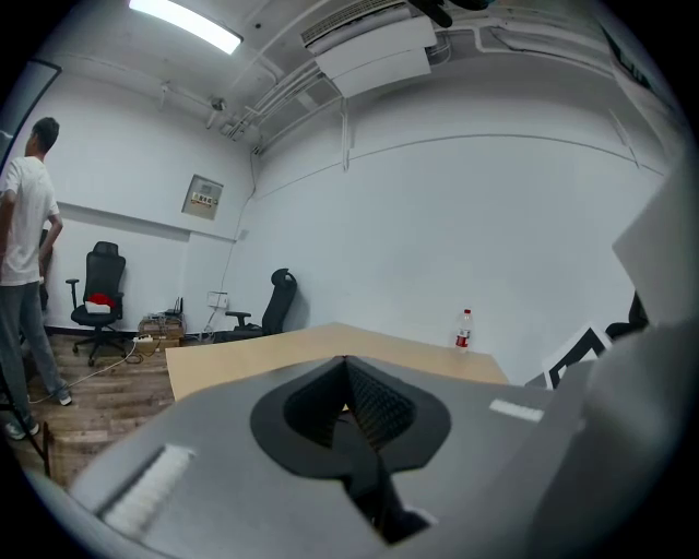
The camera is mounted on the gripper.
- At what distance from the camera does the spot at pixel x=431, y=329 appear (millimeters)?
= 881
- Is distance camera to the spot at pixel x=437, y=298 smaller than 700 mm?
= no
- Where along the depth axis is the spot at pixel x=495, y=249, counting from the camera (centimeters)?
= 73.6
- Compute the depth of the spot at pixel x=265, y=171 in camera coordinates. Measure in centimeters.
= 228.0
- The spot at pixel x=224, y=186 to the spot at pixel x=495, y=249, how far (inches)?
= 129.4
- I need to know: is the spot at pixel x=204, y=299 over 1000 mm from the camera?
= yes
